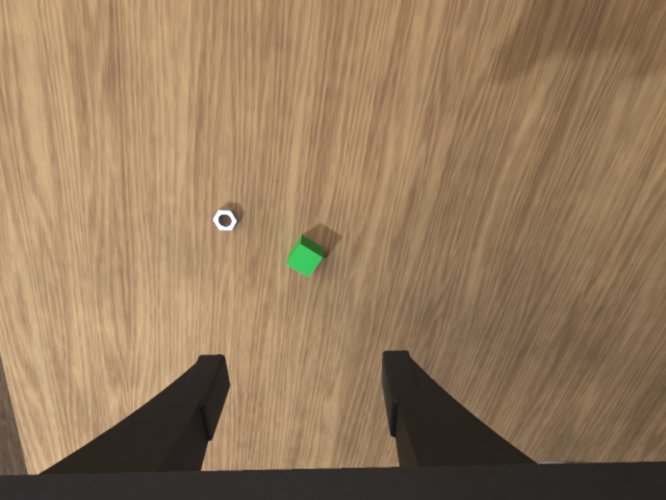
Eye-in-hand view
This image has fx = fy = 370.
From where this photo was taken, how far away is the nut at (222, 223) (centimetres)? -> 23.8 cm, roughly.
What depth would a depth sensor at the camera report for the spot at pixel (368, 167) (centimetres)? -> Depth: 22.9 cm.
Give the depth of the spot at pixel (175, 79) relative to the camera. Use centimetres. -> 20.8 cm or so.
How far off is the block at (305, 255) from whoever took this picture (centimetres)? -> Maybe 23.3 cm.
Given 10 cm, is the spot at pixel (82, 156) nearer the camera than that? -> no
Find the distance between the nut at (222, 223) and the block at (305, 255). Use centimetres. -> 5.9 cm
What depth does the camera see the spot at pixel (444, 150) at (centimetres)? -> The depth is 22.6 cm.
